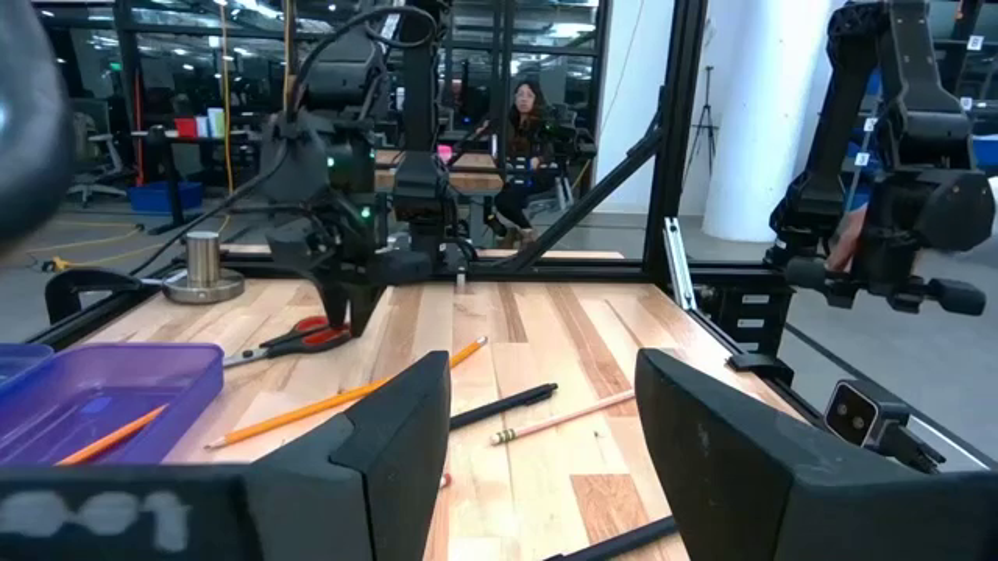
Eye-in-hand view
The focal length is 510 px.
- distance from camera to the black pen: 47.0 centimeters
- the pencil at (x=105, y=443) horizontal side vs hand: left
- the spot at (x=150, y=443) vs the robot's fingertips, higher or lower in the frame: lower
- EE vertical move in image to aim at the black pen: down
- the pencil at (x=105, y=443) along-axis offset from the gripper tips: 21.0 centimeters
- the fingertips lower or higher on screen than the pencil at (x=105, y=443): higher
